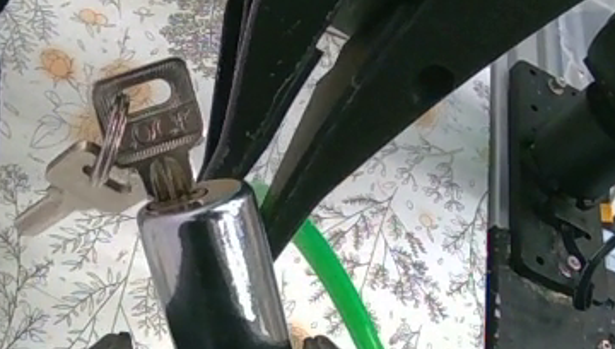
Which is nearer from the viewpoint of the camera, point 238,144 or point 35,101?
point 238,144

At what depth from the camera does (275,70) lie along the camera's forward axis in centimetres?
15.6

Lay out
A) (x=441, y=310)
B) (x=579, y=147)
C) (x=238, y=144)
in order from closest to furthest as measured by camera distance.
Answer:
(x=238, y=144) < (x=441, y=310) < (x=579, y=147)

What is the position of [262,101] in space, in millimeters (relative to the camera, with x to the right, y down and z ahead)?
(-10, -15, 160)

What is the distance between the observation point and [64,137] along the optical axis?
1.215 ft

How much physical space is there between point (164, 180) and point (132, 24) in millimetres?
335

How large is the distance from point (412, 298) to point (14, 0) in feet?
0.92

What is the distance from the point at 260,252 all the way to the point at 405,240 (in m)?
0.32

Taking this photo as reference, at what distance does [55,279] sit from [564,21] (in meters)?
0.53

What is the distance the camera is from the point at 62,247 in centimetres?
33.4

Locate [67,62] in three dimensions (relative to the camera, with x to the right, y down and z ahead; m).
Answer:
(-0.132, -0.061, 0.400)

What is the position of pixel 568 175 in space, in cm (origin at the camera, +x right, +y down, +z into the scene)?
(17.0, 0.2, 50.6)

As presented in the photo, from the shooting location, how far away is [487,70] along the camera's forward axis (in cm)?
58.8

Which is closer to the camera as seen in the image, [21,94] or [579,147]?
[21,94]

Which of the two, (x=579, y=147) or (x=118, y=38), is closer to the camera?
(x=118, y=38)

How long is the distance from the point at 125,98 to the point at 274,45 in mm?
38

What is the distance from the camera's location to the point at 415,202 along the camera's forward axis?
46.5cm

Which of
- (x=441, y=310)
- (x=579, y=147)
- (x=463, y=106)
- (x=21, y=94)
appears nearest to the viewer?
(x=21, y=94)

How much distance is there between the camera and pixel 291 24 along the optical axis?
15.0cm

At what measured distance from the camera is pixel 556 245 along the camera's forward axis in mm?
490

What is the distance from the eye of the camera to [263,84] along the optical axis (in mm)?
158

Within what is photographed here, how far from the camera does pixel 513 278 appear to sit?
465mm

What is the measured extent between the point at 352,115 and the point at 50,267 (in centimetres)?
21.6
